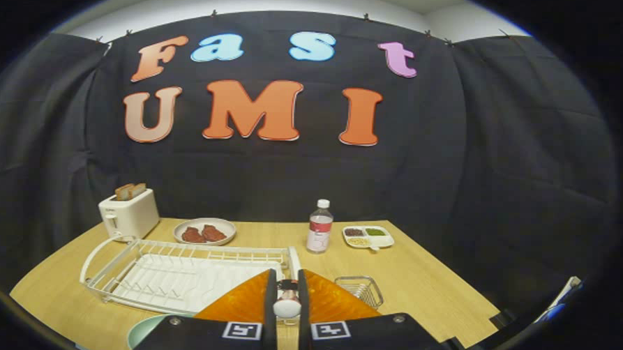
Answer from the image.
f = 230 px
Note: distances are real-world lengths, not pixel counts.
> Distance of point (x=158, y=134) relative to point (x=174, y=209)?
36.3 cm
> Distance of point (x=354, y=150) relative to point (x=197, y=167)?
59.7 cm
> Distance of point (x=282, y=217) relative to point (x=474, y=177)?
84.8 cm
> Estimate the camera's range to point (x=197, y=167).
78.9 cm
> How much distance separates the camera from point (x=158, y=134)?
73.9 cm
> What depth does the camera see point (x=354, y=150) at?
84.5 cm
